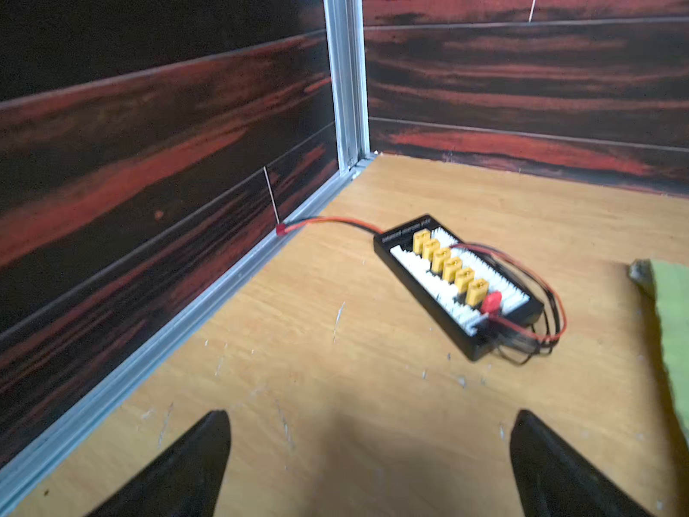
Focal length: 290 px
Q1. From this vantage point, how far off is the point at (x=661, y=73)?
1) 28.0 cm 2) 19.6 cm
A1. 1)

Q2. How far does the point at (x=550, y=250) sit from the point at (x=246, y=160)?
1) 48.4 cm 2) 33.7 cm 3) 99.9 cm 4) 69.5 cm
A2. 2)

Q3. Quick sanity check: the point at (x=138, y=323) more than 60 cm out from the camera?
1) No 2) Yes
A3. 1)

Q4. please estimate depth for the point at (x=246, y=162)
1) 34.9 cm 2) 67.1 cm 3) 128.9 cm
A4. 1)

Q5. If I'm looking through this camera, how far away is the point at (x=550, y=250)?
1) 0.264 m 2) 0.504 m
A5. 1)

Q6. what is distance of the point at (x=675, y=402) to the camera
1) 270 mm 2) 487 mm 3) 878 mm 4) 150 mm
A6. 4)

